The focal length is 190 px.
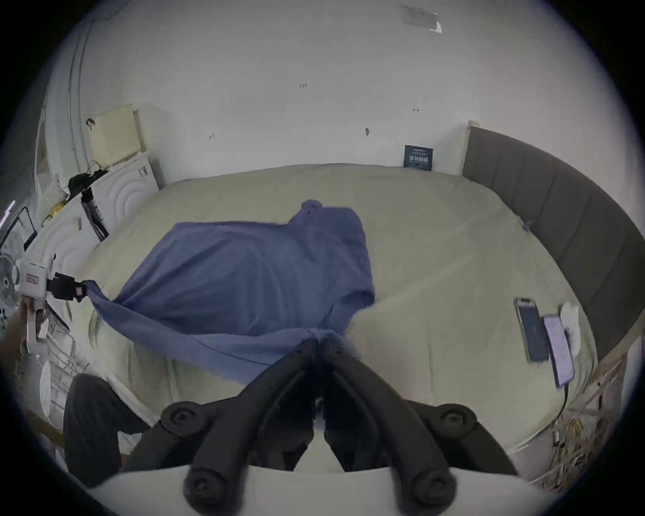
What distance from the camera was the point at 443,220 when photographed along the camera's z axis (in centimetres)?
45.2

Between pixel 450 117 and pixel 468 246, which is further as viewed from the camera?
pixel 450 117

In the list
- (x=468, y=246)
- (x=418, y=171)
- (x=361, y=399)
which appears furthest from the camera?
(x=418, y=171)

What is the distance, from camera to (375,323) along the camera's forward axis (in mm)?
270

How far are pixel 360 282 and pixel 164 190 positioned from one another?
1.433 meters

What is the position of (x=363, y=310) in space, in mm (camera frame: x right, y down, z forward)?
(64, 82, 288)

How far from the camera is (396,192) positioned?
597 millimetres

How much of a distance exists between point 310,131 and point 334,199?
0.620 meters

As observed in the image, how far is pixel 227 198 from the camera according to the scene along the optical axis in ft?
2.161

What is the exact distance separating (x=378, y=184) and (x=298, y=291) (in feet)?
1.831

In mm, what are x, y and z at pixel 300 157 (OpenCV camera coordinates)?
(-127, -588, 1009)

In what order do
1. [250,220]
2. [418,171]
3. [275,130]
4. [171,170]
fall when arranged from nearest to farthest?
[250,220], [418,171], [275,130], [171,170]

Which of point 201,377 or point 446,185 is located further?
point 446,185

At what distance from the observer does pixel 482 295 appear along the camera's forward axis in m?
0.275

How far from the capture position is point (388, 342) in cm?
24.7

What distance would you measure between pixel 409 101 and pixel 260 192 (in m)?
0.903

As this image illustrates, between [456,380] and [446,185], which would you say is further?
[446,185]

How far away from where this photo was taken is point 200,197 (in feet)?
2.392

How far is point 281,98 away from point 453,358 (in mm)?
1239

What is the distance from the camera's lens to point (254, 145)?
976 millimetres

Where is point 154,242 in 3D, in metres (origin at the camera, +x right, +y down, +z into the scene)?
(-0.565, -0.055, 0.476)

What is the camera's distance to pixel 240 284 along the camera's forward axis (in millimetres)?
304

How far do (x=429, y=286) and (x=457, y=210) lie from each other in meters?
0.350
